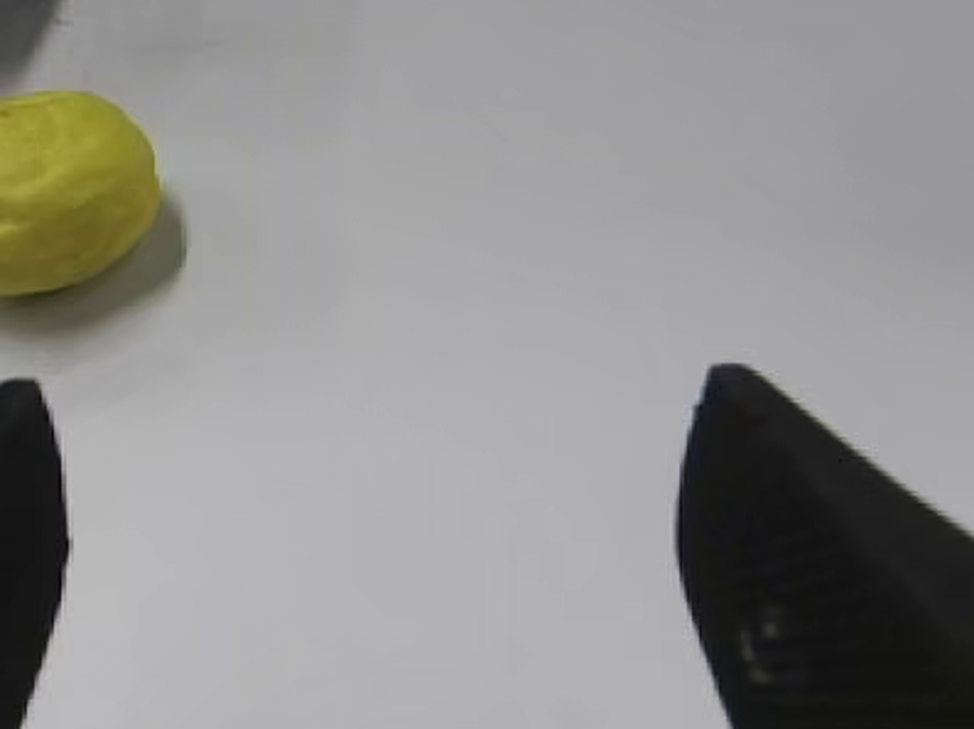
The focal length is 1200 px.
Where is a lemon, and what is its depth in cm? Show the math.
Position in the image: (28, 190)
Endpoints: (3, 97), (42, 294)
Size in the image = sqrt((42 - 3)^2 + (294 - 97)^2) = 201 px
Real size ≈ 6.3 cm
Distance = focal length * real size / size in the image = 1200 * 6.3 / 201 = 37.6 cm
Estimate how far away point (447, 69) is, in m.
0.477
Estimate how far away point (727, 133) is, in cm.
46.3
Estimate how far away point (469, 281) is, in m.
0.416
